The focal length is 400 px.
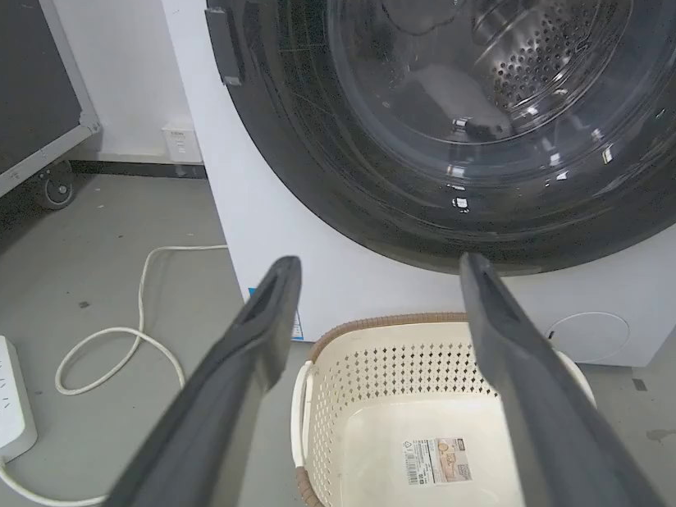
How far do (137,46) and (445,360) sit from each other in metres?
1.00

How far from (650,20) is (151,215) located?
3.460 feet

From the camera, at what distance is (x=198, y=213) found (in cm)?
103.7

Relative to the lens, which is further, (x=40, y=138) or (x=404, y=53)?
(x=40, y=138)

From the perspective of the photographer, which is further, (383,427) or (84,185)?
(84,185)

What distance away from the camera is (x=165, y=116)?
109.2cm

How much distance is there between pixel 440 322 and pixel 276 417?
0.901 ft

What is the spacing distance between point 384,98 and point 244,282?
0.32 metres

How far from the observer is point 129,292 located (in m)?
0.83

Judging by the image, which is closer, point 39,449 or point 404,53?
point 404,53

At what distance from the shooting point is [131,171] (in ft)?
4.01

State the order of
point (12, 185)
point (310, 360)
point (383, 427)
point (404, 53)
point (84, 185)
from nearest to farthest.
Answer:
point (404, 53) < point (310, 360) < point (383, 427) < point (12, 185) < point (84, 185)

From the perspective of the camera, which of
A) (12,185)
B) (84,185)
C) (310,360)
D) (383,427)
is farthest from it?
(84,185)

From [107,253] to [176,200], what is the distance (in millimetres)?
224

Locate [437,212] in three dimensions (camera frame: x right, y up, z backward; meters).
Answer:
(0.103, 0.042, -0.408)

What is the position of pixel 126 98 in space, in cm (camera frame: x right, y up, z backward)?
(-54.6, 40.3, -107.8)

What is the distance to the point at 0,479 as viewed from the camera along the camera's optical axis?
22.37 inches

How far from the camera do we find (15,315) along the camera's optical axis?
81.8 cm

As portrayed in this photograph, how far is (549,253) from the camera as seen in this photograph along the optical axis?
39.7 centimetres

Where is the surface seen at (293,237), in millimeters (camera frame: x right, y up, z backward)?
(-56, 20, -516)

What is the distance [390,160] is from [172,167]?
0.94 meters

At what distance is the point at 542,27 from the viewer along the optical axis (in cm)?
34.9

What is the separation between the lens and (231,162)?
460mm
